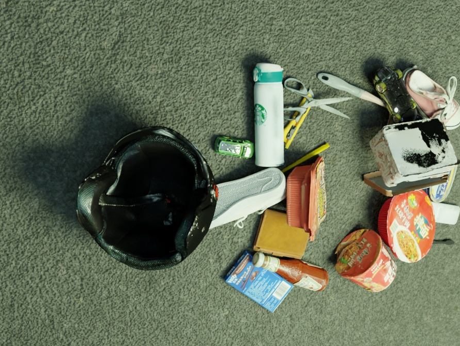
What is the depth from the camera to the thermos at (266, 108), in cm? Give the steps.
Edge pixels: (267, 63), (269, 167)
Real size across the line of sight ≈ 23.0 cm
Size in pixels = sqrt((269 - 267)^2 + (167 - 63)^2) = 104 px
Focal length ≈ 470 px
Distance from the camera = focal length * real size / size in pixels = 470 * 23.0 / 104 = 103.9 cm
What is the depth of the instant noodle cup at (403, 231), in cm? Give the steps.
Edge pixels: (410, 191), (410, 262)
Real size across the line of sight ≈ 18.3 cm
Size in pixels = 262 - 191 = 71 px
Distance from the camera = focal length * real size / size in pixels = 470 * 18.3 / 71 = 121.1 cm
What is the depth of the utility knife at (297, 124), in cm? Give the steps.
Edge pixels: (314, 94), (284, 147)
Real size across the line of sight ≈ 14.1 cm
Size in pixels = sqrt((314 - 284)^2 + (147 - 94)^2) = 61 px
Distance from the camera = focal length * real size / size in pixels = 470 * 14.1 / 61 = 108.6 cm
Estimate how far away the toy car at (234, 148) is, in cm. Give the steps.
Edge pixels: (214, 143), (253, 150)
Real size across the line of sight ≈ 8.9 cm
Size in pixels = sqrt((253 - 214)^2 + (150 - 143)^2) = 40 px
Distance from the camera = focal length * real size / size in pixels = 470 * 8.9 / 40 = 104.6 cm
